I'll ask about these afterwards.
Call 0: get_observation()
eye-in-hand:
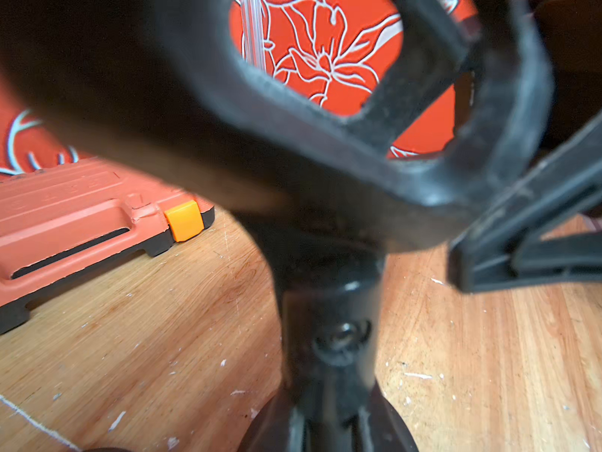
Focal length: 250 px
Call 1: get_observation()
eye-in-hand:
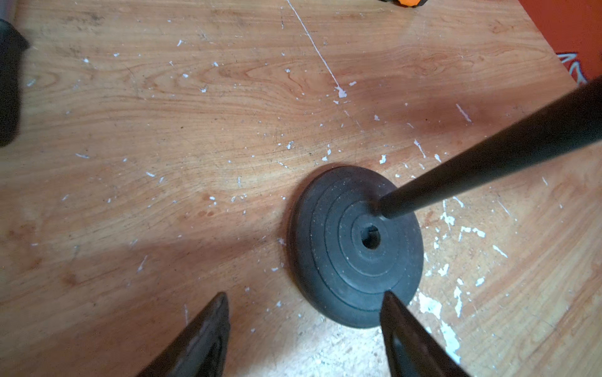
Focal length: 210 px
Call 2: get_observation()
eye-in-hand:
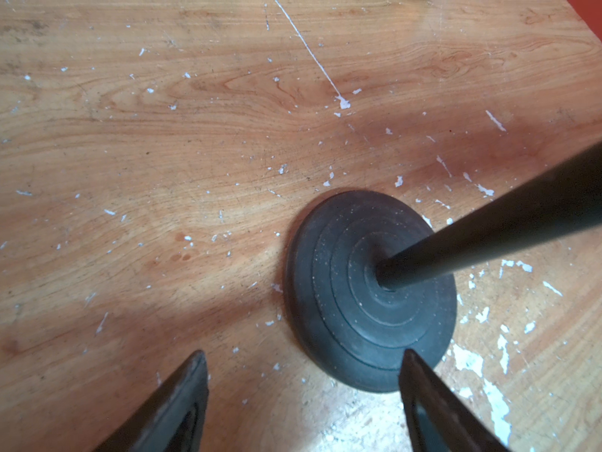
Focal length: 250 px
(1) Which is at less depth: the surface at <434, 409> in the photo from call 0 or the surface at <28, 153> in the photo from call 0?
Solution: surface at <434, 409> in the photo from call 0
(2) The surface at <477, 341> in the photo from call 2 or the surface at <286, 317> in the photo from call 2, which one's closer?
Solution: surface at <286, 317> in the photo from call 2
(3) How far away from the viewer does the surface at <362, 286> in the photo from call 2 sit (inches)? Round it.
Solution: 6
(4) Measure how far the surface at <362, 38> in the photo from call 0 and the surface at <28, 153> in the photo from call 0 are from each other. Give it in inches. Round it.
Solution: 24
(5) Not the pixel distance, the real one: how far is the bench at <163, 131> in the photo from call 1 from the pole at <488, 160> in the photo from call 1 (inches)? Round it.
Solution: 7
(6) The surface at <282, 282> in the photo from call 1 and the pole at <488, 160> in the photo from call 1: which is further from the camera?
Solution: surface at <282, 282> in the photo from call 1
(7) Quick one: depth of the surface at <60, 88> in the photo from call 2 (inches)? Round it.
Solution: 6
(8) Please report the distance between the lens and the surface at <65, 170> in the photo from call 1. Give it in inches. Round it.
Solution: 5
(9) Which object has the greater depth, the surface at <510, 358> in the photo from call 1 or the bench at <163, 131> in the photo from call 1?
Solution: surface at <510, 358> in the photo from call 1
